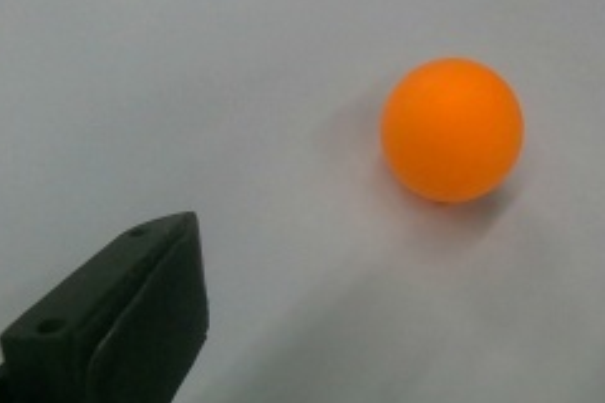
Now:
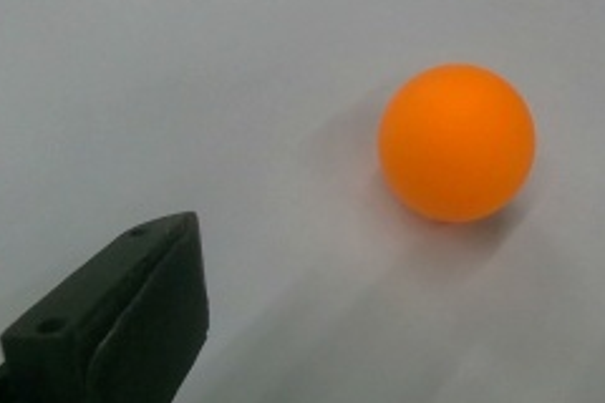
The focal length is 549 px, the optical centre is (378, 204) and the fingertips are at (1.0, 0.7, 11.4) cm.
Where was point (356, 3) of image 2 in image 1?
[359, 4]
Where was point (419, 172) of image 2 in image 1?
[418, 158]
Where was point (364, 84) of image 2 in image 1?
[366, 79]
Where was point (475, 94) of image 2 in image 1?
[469, 86]
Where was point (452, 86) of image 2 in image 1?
[448, 78]
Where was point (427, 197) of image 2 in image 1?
[426, 181]
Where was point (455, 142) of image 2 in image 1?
[451, 128]
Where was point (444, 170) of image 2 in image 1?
[441, 153]
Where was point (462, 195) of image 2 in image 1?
[458, 178]
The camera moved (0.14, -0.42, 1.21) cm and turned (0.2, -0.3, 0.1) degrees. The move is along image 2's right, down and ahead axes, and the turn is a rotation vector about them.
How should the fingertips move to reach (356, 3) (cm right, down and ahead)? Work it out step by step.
In image 1: (359, 4)
Lens distortion: small
Without the rotation = (359, 4) rotated by (-0.2, 0.3, -0.1) degrees = (362, 6)
Parallax in x = 362 - 356 = 6 px, too small to triangulate
Estimated depth ≈ 19.5 cm
Right of the camera = (x - centre x) · depth / focal length = (356 - 378) · 19.5 / 549 = -0.8 cm
Down from the camera = (y - centre y) · depth / focal length = (3 - 204) · 19.5 / 549 = -7.1 cm
Offset = (right, down, depth) - fingertips = (-0.8, -7.1, 19.5) - (1.0, 0.7, 11.4) = (-1.8, -7.8, 8.1) cm
Would closing now pinch that exact spot? no
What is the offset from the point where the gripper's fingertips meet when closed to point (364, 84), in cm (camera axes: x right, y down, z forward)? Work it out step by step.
In image 1: (366, 79)
Lens distortion: small
Without the rotation = (366, 79) rotated by (-0.2, 0.3, -0.1) degrees = (369, 81)
Parallax in x = 369 - 364 = 5 px, too small to triangulate
Estimated depth ≈ 17.5 cm
Right of the camera = (x - centre x) · depth / focal length = (364 - 378) · 17.5 / 549 = -0.4 cm
Down from the camera = (y - centre y) · depth / focal length = (84 - 204) · 17.5 / 549 = -3.8 cm
Offset = (right, down, depth) - fingertips = (-0.4, -3.8, 17.5) - (1.0, 0.7, 11.4) = (-1.4, -4.5, 6.1) cm
Would closing now pinch that exact spot? no
